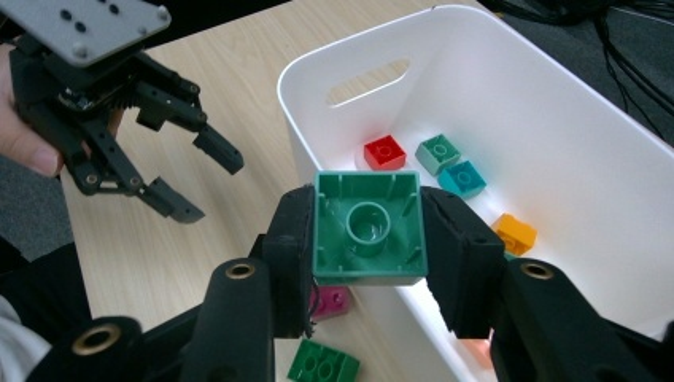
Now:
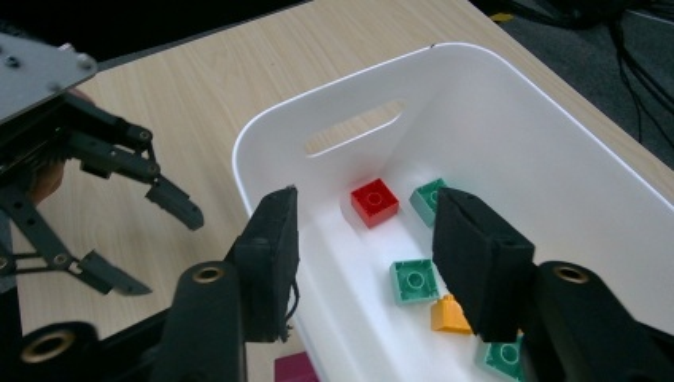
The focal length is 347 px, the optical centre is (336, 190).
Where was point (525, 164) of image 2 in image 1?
[513, 107]
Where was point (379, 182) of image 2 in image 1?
[389, 137]
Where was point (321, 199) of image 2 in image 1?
[339, 149]
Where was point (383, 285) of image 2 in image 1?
hidden
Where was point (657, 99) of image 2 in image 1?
[642, 89]
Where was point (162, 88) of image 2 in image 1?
[189, 68]
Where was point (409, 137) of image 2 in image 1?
[413, 96]
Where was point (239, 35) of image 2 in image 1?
[255, 22]
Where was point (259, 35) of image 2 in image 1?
[273, 22]
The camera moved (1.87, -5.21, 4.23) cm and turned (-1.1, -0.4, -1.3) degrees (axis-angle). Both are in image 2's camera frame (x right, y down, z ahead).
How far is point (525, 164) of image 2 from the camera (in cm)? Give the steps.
Match in image 1: (513, 107)
Lens distortion: small
With the camera's turn undone = (513, 107) rotated by (1.1, 0.4, 1.3) degrees = (519, 104)
Shift in y = 104 − 164 = -60 px
Pixels from centre = 104 − 190 = -86 px
Depth = (focal length × move down − pixels from centre × move ahead) ÷ shift = (347 × (-5.21) − (-86) × 4.23) ÷ (-60) = (-1807.87 − (-363.78)) ÷ (-60) = -1444.09 ÷ (-60) = 24.1 cm
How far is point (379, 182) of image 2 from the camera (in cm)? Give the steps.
Match in image 1: (389, 137)
Lens distortion: small
With the camera's turn undone = (389, 137) rotated by (1.1, 0.4, 1.3) degrees = (393, 131)
Shift in y = 131 − 182 = -51 px
Pixels from centre = 131 − 190 = -59 px
Depth = (focal length × move down − pixels from centre × move ahead) ÷ shift = (347 × (-5.21) − (-59) × 4.23) ÷ (-51) = (-1807.87 − (-249.57)) ÷ (-51) = -1558.3 ÷ (-51) = 30.6 cm
